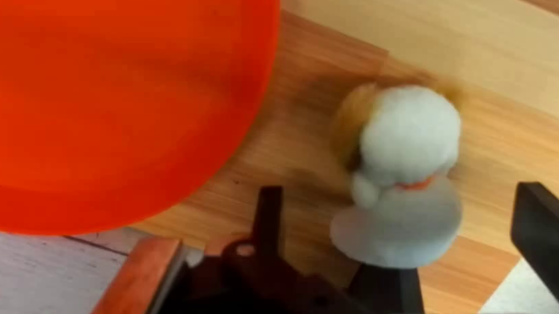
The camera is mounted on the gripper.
How far back from the lens is the spot at pixel 73,54, in centimetres? -> 18.4 cm
The spot at pixel 335,195 is how far from the camera, in centimetres? -> 20.6 cm
How far is the spot at pixel 507,204 from me, looking through this camera, in centimetres? -> 19.7 cm
Give the depth of the spot at pixel 412,61 relative to the camera. Give it in centimetres. -> 17.3 cm
